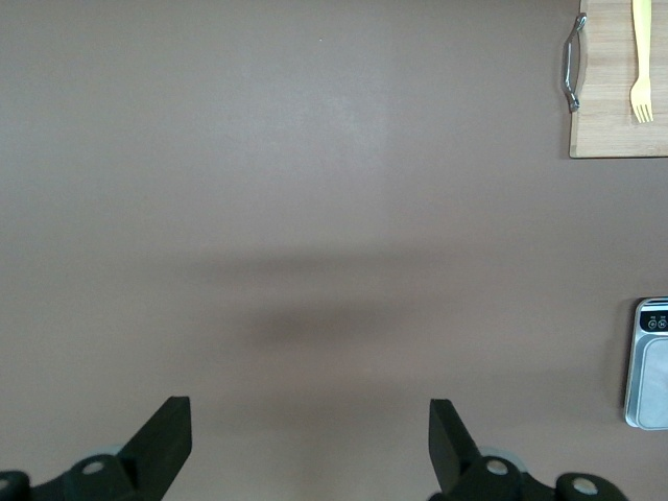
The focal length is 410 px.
pixel (324,142) distance from lens	20.7 in.
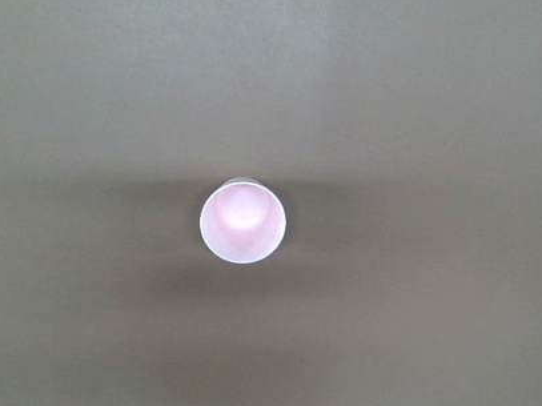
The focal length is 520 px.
pixel (525,332) distance from lens	23.6 in.
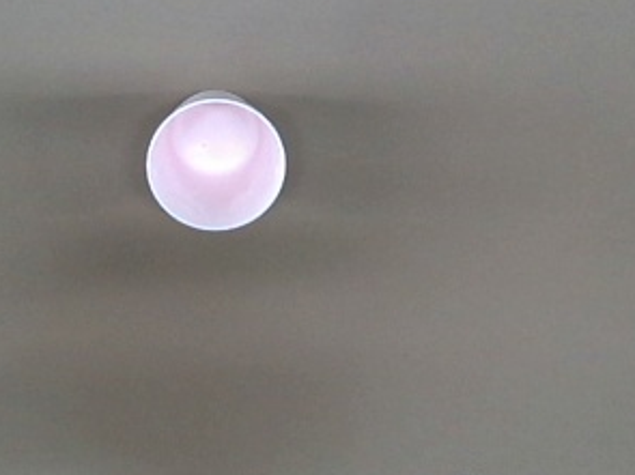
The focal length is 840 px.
pixel (33,228) distance from lens	21.2 in.
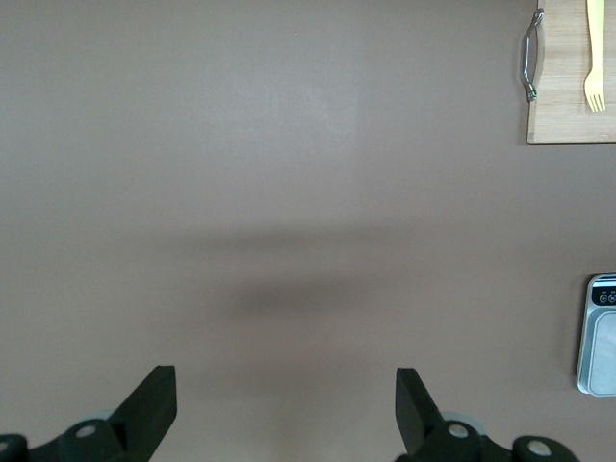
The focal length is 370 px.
pixel (492,210) distance from lens	21.9 in.
